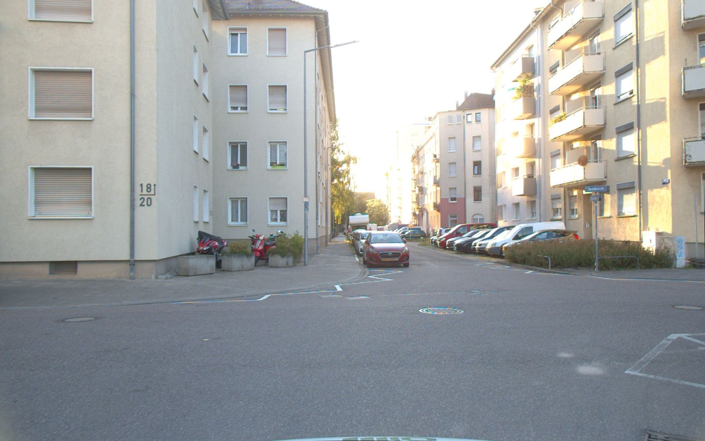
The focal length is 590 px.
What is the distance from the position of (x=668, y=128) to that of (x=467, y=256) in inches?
582

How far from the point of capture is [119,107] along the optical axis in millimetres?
17507

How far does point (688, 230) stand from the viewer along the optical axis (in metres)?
25.5

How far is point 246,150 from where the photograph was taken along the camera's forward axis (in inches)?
1365

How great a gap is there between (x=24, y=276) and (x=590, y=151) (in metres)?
29.3

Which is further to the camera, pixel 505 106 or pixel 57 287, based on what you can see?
pixel 505 106

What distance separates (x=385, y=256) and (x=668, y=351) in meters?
17.4

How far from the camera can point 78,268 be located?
1750 cm

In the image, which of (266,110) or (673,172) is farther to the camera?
(266,110)

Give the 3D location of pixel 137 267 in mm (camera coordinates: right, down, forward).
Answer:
(-6543, 1436, 17546)

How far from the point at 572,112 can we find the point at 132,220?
26908 mm

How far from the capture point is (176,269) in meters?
20.5

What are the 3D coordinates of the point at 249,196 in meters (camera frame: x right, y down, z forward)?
(-6.28, -1.10, 34.26)

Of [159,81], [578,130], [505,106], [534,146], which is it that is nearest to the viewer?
[159,81]

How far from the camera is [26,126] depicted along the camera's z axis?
17.2 meters

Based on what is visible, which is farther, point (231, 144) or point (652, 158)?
point (231, 144)

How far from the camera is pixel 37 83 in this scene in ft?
57.5

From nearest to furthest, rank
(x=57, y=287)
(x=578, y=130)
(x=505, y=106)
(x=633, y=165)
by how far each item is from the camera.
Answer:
(x=57, y=287) < (x=633, y=165) < (x=578, y=130) < (x=505, y=106)

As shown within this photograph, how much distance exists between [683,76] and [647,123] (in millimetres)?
3564

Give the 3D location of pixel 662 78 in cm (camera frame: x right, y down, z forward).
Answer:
(1365, -589, 2656)

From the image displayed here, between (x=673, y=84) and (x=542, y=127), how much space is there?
16411 millimetres

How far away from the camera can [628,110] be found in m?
29.8

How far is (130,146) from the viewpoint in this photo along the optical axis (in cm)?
1750
